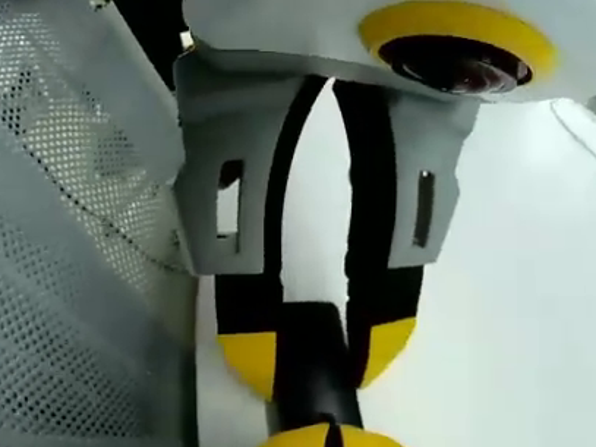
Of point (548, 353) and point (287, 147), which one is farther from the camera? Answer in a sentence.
Out of point (287, 147) and point (548, 353), the one further from the camera is point (548, 353).

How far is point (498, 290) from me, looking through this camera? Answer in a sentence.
The camera's distance to point (498, 290) comes out to 17.7 centimeters.

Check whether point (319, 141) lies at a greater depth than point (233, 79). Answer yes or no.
Yes

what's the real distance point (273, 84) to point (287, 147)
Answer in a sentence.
The actual distance between point (273, 84) and point (287, 147) is close to 2.1 centimeters.

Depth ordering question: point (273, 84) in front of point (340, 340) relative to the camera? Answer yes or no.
Yes

